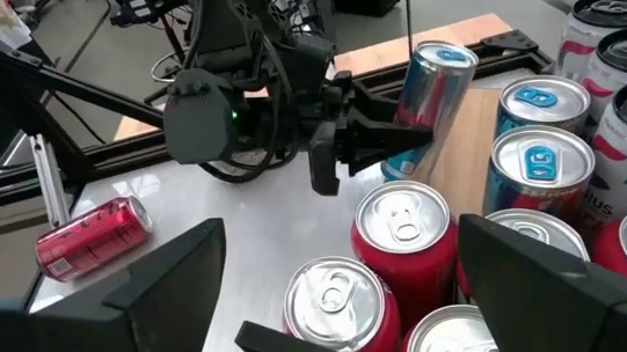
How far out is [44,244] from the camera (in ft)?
1.403

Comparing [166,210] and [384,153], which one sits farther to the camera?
[166,210]

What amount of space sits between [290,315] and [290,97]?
0.191 m

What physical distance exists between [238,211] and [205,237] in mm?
405

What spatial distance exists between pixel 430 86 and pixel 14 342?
306 mm

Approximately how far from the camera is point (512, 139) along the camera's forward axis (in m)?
0.231

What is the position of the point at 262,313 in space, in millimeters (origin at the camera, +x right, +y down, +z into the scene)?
(-52, 138, 376)

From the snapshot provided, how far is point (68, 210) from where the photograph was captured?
567mm

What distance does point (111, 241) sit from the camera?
1.451ft

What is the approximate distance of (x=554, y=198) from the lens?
0.203 meters

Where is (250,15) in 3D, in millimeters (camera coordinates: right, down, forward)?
(-58, -148, 340)

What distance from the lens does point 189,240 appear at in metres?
0.084

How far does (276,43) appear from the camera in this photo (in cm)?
33.4

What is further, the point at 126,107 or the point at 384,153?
the point at 126,107

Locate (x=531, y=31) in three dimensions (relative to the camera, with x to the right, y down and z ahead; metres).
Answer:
(1.188, -0.787, 2.041)

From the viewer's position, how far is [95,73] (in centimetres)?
306.7

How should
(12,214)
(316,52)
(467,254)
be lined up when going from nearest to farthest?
(467,254) → (316,52) → (12,214)

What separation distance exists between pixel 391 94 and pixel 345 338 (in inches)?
17.74

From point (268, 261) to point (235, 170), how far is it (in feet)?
0.477

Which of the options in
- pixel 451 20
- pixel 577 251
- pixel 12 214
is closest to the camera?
pixel 577 251

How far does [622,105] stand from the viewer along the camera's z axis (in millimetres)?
204

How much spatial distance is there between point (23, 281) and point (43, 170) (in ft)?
4.641

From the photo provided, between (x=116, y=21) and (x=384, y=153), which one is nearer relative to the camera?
(x=384, y=153)
